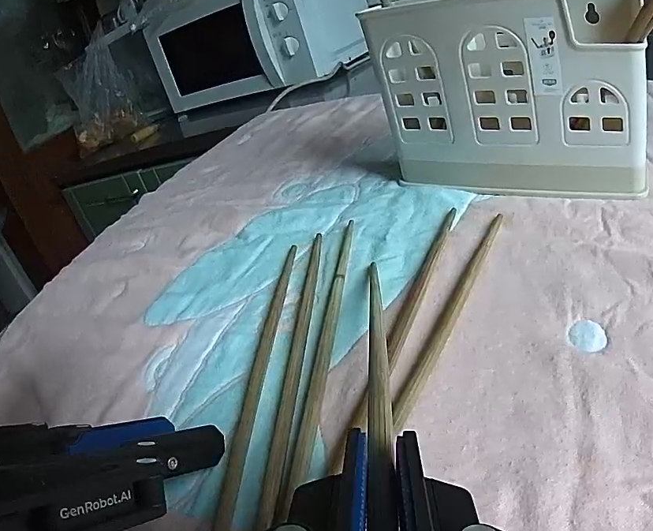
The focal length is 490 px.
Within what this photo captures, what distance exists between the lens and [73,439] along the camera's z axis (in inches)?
7.25

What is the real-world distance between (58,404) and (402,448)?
0.272m

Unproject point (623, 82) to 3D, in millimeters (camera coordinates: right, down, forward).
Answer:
(177, -119, 244)

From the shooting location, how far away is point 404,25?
0.977 feet

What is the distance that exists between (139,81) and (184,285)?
1.101 metres

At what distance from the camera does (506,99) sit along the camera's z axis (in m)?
0.290

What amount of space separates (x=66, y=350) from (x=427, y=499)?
1.106 ft

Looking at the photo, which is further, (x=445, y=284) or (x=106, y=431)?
(x=445, y=284)

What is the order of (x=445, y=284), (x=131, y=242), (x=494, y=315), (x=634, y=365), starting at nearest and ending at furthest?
(x=634, y=365) → (x=494, y=315) → (x=445, y=284) → (x=131, y=242)

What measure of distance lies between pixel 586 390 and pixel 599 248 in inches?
4.12

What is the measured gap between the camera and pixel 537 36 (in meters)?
0.253

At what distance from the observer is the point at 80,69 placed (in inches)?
46.75

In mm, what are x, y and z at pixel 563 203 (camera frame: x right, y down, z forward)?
(155, -44, 293)

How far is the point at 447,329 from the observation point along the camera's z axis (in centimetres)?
23.2

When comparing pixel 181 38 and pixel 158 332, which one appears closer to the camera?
pixel 158 332

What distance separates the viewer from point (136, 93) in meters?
1.224

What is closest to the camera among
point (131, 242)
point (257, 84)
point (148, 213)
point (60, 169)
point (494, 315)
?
point (494, 315)

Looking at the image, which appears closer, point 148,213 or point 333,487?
point 333,487

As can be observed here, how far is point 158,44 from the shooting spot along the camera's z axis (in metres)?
1.025

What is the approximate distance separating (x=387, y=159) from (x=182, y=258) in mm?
204

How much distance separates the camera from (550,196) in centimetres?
31.0

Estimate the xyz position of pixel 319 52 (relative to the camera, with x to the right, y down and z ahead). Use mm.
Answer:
(-22, -421, 897)

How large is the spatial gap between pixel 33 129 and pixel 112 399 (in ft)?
4.404
